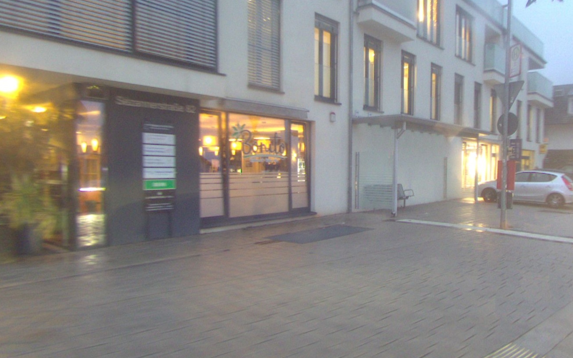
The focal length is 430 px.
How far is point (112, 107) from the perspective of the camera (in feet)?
27.7

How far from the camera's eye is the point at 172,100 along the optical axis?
9337 millimetres

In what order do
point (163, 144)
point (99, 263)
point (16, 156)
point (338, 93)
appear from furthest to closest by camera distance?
point (338, 93)
point (163, 144)
point (16, 156)
point (99, 263)

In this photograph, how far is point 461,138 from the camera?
2022 cm

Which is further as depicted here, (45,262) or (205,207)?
(205,207)

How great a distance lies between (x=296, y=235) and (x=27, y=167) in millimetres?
5146

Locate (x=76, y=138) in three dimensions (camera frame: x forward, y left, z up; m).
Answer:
(8.48, 3.90, 0.73)

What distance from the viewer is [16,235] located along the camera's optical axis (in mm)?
7291

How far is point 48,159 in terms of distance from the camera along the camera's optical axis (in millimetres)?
9851

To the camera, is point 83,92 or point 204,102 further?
point 204,102

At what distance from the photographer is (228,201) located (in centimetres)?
1062

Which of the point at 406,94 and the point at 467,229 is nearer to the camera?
the point at 467,229

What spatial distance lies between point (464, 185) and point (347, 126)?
9.81 m

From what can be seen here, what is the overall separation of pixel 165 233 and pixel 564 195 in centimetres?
1568

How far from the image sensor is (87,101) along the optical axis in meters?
8.49

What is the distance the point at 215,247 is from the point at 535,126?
2917 cm

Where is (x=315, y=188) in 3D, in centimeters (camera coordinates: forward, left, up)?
(1273, -87, -28)

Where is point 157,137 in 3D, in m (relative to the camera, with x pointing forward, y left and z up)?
(9.08, 2.60, 0.82)

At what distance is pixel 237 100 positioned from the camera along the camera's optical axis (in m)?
10.3

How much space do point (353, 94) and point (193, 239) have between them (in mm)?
7087

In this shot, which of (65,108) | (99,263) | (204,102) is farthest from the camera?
(204,102)

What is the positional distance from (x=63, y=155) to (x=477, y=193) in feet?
51.6

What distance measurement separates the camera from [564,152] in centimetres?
3875
